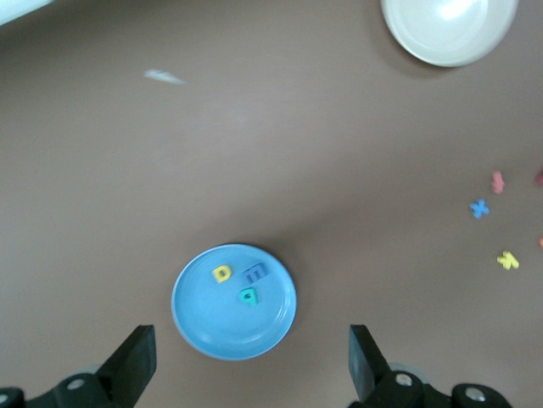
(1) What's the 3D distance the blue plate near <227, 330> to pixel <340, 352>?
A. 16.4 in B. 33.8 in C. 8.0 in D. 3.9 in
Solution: C
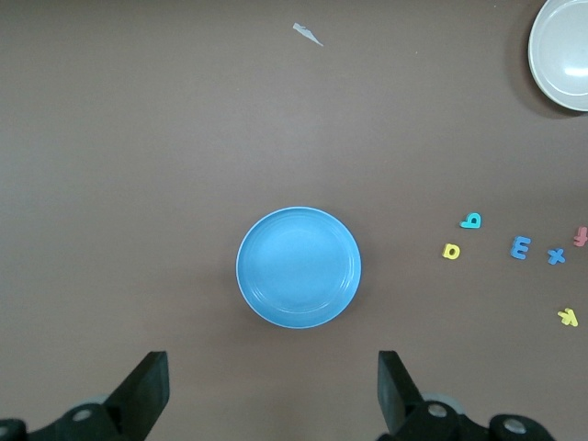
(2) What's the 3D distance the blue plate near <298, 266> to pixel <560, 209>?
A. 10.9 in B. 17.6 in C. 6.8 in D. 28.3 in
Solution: B
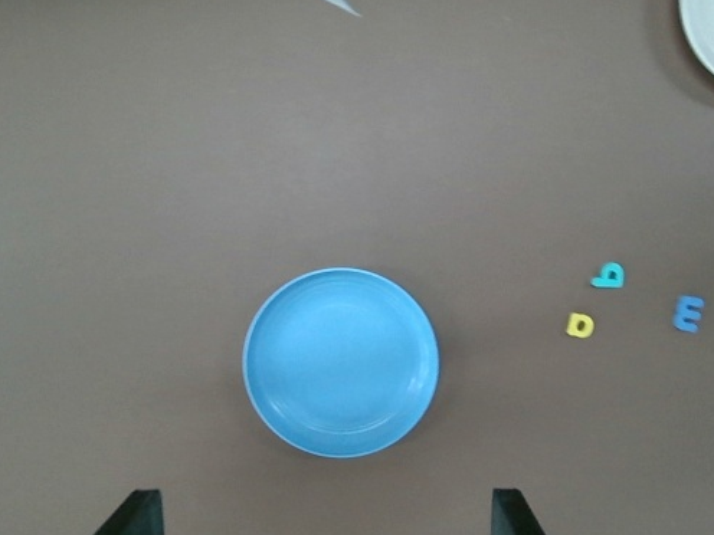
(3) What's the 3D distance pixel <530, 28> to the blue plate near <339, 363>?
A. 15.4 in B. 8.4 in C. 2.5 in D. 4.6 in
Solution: A
